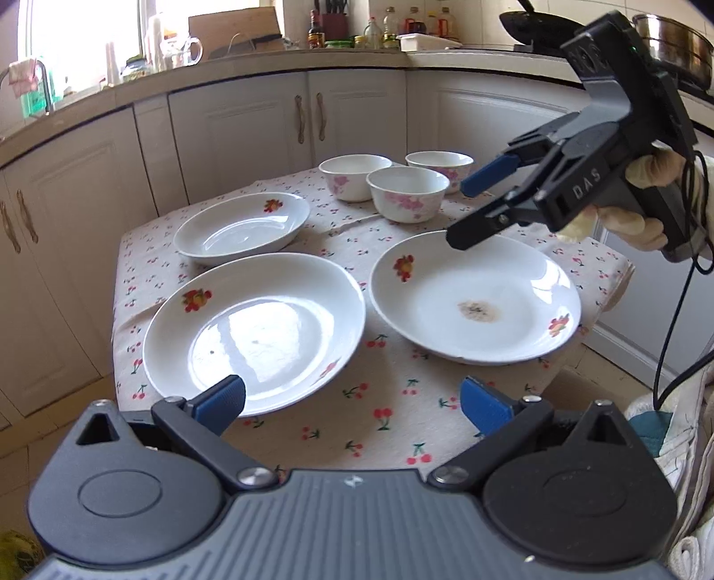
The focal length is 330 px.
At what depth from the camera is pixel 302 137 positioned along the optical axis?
2.773 ft

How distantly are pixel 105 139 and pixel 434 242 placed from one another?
2.433 ft

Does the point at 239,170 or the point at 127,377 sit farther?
the point at 239,170

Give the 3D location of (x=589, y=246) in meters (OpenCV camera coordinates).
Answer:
(0.314, -0.072, 0.357)

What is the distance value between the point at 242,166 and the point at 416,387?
77.6 centimetres

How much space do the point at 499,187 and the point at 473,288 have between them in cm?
71.2

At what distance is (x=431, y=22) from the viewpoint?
3.334 ft

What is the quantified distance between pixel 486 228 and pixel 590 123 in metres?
0.10

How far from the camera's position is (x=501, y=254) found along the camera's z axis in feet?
1.01

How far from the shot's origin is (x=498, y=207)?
5.96 inches

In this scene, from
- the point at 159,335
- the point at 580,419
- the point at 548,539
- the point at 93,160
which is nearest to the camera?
the point at 548,539

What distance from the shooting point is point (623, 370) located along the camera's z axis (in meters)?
0.70

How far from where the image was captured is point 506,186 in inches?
32.74

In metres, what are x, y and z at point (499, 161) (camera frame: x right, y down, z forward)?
(0.119, -0.114, 0.238)

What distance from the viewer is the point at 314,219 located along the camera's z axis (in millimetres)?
448

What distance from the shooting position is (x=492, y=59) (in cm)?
61.7

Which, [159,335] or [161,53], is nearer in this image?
[159,335]
